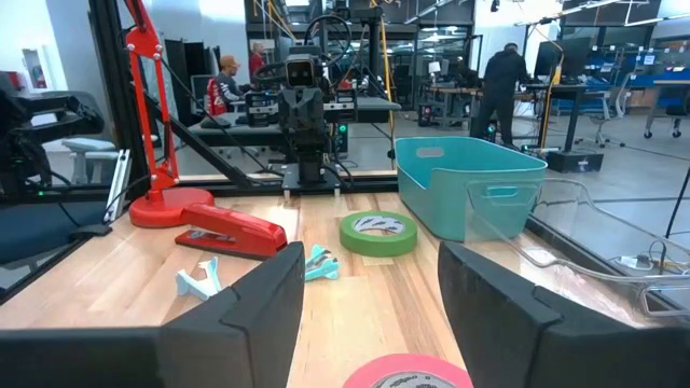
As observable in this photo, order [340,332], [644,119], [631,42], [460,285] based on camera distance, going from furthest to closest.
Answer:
[644,119], [631,42], [340,332], [460,285]

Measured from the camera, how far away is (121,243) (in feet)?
1.781

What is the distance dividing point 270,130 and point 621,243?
2.480 m

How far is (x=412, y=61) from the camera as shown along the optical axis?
18.499ft

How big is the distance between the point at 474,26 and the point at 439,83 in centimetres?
96.9

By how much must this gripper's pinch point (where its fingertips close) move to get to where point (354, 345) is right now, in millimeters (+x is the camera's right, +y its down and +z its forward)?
(1, 126, 227)

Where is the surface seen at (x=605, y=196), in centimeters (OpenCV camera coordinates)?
(247.3, 0.7, 323.9)

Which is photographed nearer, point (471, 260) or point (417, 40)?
point (471, 260)

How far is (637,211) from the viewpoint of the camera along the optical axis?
9.519 ft

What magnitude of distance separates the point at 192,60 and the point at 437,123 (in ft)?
14.185

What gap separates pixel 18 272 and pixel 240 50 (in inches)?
234.22

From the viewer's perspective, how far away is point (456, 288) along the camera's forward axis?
0.092 metres

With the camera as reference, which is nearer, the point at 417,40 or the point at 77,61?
the point at 77,61

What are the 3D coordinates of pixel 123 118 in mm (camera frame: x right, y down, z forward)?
(-414, -148, 657)

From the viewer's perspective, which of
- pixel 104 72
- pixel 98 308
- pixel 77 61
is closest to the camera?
pixel 98 308

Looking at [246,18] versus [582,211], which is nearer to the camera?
[582,211]

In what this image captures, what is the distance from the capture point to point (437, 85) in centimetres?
568.5

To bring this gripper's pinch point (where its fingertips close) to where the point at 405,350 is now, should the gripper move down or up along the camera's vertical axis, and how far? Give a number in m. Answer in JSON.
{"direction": "down", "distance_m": 0.128}

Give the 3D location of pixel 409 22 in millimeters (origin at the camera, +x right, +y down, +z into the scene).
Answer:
(1078, -2784, 5554)

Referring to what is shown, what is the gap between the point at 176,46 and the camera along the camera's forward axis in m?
5.778

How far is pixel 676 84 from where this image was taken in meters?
5.023

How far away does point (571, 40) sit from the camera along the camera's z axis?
3.983m

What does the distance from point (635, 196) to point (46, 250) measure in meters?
4.189

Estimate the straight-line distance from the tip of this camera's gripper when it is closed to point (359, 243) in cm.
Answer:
39.9

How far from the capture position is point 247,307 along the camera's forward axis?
64 millimetres

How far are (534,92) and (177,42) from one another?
548.4 centimetres

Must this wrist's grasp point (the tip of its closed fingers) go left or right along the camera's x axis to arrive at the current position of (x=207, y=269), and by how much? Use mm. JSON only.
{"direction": "left", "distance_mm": 174}
